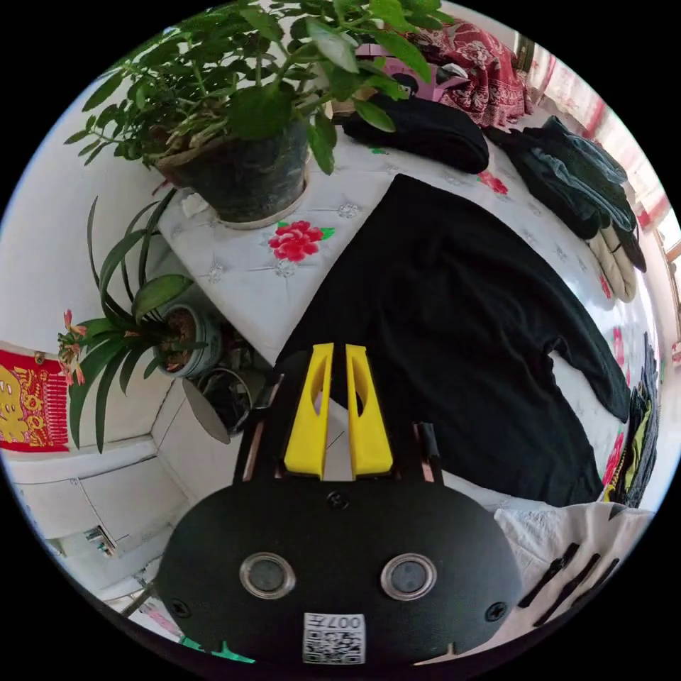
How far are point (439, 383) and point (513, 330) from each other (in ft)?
0.48

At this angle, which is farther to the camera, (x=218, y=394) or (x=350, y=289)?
(x=218, y=394)

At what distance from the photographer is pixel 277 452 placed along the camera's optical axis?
63mm

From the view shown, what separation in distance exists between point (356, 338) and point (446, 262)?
0.17 metres

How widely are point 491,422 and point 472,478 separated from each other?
3.29 inches

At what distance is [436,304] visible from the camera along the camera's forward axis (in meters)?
0.23

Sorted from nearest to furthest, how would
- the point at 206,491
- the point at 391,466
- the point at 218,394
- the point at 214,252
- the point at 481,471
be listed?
the point at 391,466, the point at 481,471, the point at 214,252, the point at 218,394, the point at 206,491

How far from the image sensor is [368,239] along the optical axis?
0.834ft

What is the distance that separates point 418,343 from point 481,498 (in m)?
0.26

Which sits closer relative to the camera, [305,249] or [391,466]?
[391,466]

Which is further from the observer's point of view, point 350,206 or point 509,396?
point 350,206

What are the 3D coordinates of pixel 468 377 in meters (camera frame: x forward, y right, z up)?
(0.225, 0.162, -0.040)

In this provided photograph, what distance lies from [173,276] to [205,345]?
0.31 meters

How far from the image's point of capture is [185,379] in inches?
23.78

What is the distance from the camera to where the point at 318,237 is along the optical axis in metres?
0.27

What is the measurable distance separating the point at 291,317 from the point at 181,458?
191.3 cm

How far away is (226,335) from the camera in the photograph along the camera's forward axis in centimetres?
76.0

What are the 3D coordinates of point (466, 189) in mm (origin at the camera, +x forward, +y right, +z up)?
(271, 242, 308)

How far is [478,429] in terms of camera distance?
0.703 feet

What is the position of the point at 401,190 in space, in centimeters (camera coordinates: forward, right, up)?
(26.4, 9.9, 25.9)

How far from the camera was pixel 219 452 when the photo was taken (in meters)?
1.20

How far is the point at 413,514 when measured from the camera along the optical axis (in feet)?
0.13

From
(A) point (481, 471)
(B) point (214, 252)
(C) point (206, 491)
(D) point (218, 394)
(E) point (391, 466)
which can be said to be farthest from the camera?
(C) point (206, 491)
